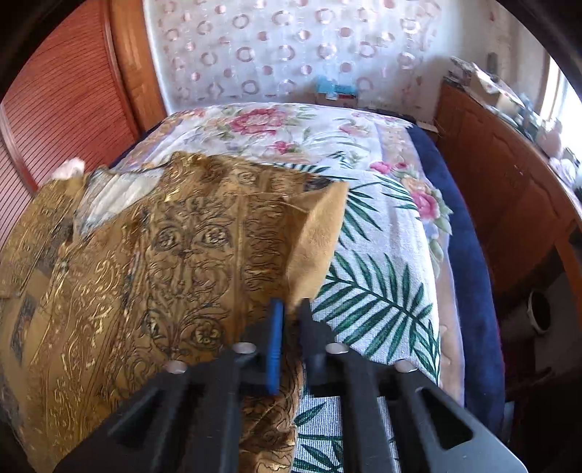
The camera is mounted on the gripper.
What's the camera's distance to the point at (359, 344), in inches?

5 inches

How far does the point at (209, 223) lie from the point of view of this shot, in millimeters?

173 millimeters

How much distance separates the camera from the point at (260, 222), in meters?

0.17 meters

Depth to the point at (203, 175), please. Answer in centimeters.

21 centimeters

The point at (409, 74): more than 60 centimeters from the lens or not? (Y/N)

Y

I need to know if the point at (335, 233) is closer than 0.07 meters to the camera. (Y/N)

N

